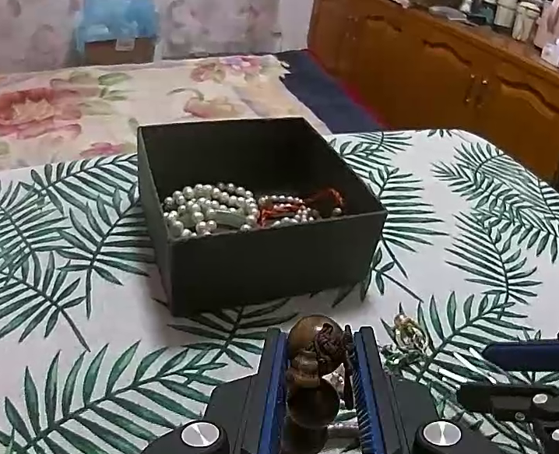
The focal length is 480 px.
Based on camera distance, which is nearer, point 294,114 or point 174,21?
point 294,114

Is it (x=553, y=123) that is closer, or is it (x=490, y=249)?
(x=490, y=249)

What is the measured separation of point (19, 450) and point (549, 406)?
238 mm

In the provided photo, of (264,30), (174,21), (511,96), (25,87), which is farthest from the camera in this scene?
(264,30)

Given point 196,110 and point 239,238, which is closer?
point 239,238

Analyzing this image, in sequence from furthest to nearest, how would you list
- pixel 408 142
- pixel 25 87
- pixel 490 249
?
pixel 25 87, pixel 408 142, pixel 490 249

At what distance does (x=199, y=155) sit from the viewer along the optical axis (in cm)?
34.1

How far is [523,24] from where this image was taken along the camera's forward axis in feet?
5.022

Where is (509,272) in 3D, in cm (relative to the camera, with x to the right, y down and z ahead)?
(17.4, 3.5, 33.4)

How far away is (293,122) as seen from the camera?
1.173 feet

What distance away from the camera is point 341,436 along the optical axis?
0.213 m

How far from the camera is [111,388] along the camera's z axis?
0.218 metres

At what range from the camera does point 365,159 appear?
441 millimetres

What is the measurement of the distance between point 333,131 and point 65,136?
2.122 feet

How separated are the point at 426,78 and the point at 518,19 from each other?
0.445 m

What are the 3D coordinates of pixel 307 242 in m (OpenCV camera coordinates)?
(0.015, 0.008, 0.261)

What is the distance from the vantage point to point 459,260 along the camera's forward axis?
0.338m

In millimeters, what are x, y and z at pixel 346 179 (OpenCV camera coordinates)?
(44, -31, 309)

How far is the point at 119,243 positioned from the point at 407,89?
1.688 metres

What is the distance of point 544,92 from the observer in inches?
49.15

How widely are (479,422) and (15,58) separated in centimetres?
215.9

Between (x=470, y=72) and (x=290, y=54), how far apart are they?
62.8 centimetres

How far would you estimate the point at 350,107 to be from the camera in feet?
4.242
